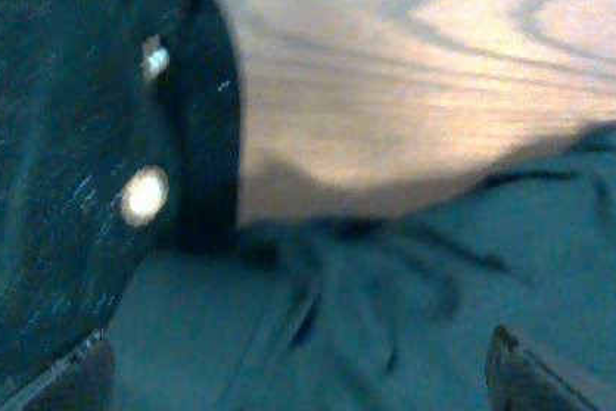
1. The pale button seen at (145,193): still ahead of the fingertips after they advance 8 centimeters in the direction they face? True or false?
true
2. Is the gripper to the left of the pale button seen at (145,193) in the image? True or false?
false
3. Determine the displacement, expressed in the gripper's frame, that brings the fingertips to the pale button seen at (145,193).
left 6.8 centimeters / down 3.1 centimeters / forward 12.7 centimeters
